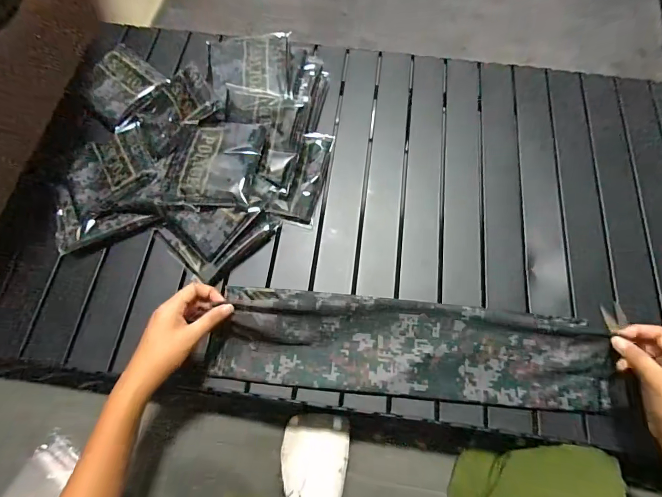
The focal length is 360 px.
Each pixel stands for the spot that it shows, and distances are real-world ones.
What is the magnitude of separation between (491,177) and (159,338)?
19.96 inches

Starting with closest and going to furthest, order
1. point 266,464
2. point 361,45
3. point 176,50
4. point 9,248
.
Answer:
point 266,464, point 9,248, point 176,50, point 361,45

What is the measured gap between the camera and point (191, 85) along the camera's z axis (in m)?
0.546

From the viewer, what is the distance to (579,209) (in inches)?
21.24

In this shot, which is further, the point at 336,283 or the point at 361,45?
the point at 361,45

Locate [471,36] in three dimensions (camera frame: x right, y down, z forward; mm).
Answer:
(459, -693, 1196)

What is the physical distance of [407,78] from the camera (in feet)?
2.058

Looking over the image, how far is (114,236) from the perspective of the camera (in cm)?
50.6

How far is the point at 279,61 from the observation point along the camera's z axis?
54.4 centimetres

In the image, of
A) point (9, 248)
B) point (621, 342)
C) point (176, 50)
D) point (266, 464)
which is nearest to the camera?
point (621, 342)

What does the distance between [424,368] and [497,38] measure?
1.204 m

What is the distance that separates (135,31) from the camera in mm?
660

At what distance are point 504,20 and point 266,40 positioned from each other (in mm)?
1019

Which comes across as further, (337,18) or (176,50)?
(337,18)

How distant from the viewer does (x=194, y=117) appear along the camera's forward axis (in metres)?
0.513

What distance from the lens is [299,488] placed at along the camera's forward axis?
464 mm

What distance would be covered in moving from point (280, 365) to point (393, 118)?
1.376 ft

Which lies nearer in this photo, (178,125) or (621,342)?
(621,342)

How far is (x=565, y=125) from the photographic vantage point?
602 mm

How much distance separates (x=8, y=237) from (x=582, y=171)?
87.9cm

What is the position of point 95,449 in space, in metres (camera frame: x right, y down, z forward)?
(-0.213, 0.182, 0.328)

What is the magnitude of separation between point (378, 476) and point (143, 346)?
0.344 m

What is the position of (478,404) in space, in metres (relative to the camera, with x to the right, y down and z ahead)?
(0.176, 0.188, 0.443)
